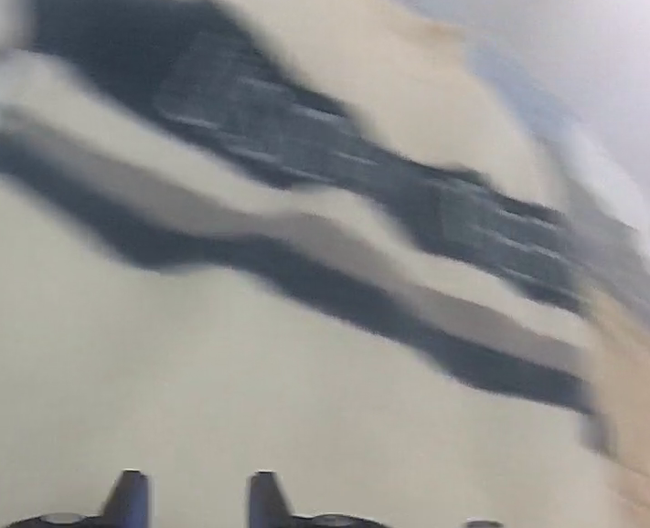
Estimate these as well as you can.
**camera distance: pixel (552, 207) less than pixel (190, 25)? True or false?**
false

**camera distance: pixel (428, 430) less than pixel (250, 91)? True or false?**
true

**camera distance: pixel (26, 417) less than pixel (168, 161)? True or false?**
true

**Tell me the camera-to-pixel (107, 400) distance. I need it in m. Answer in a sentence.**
Along the camera's viewing axis, pixel (107, 400) is 0.25 m out.

